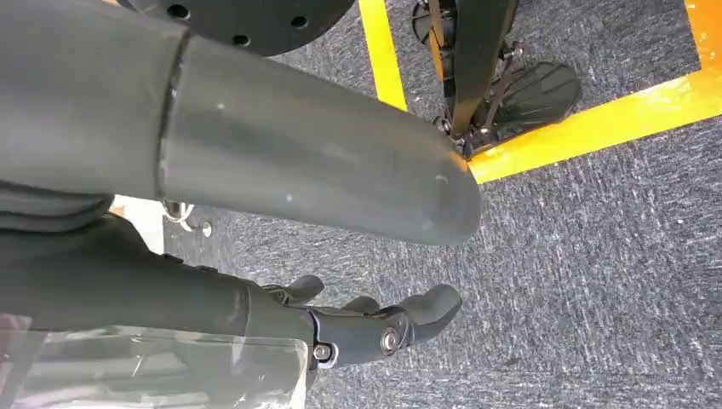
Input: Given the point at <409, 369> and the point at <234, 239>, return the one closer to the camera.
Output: That's the point at <409, 369>.
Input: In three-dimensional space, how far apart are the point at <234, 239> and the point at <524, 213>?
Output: Around 0.751 m.
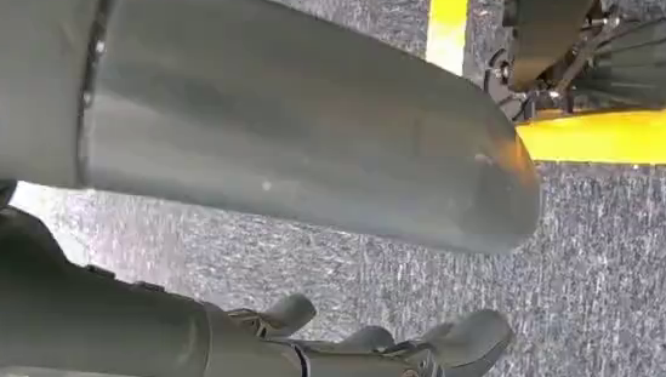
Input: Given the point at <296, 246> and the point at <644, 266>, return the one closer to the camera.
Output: That's the point at <644, 266>.
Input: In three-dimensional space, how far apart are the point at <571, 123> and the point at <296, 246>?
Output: Around 0.470 m.
